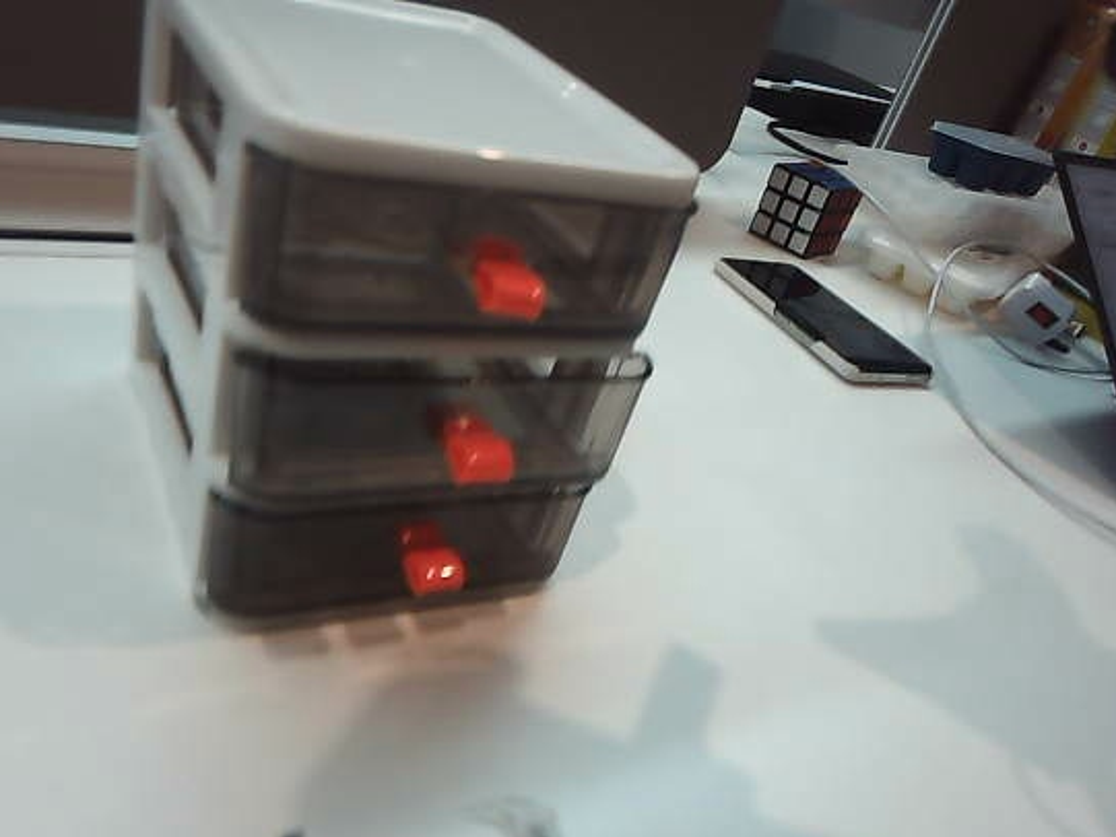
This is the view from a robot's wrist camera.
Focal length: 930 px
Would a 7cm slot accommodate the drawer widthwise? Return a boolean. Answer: true
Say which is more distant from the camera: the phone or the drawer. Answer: phone
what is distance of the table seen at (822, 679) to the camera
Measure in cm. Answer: 35.6
